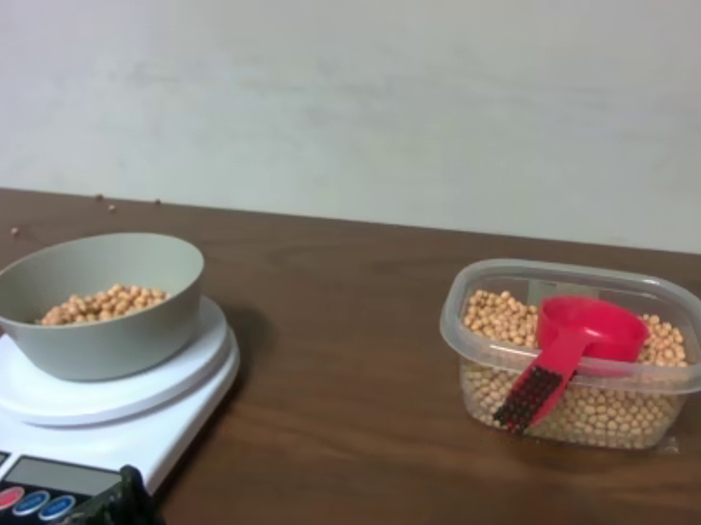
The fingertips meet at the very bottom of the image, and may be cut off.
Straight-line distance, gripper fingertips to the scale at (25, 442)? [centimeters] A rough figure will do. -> 30 cm
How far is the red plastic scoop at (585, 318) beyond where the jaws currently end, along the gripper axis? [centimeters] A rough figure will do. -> 25 cm
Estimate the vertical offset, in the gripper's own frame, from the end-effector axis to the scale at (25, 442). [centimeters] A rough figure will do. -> down by 12 cm
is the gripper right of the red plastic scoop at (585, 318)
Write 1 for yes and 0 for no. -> 0
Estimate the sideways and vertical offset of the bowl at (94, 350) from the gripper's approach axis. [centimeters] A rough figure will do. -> left by 18 cm and down by 7 cm
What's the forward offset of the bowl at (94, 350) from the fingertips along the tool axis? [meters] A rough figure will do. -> 0.19 m
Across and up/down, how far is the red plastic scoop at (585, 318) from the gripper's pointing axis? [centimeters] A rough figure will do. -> right by 10 cm and down by 8 cm
